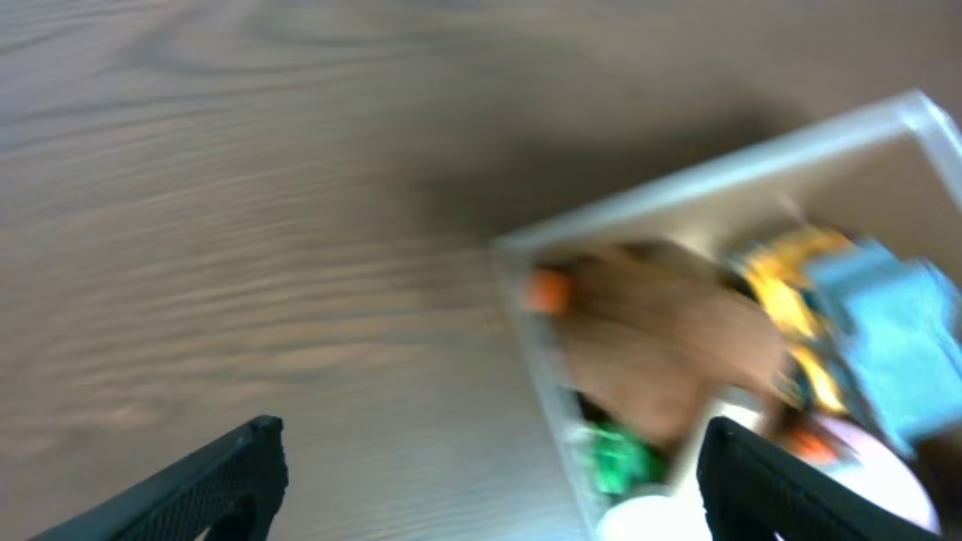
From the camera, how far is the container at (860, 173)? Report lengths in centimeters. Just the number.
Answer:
23.2
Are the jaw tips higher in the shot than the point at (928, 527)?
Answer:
yes
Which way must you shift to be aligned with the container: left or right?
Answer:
right
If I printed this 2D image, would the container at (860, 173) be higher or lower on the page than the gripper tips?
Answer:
higher
